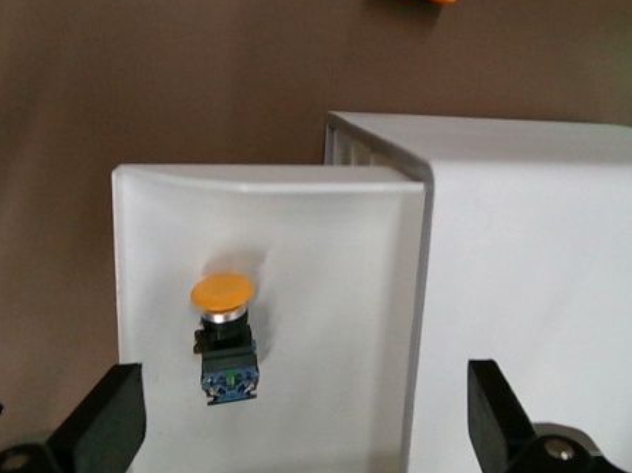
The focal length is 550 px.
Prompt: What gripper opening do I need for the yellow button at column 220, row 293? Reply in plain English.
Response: roughly 3.7 centimeters

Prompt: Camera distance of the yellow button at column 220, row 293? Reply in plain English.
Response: The depth is 33.3 centimeters.

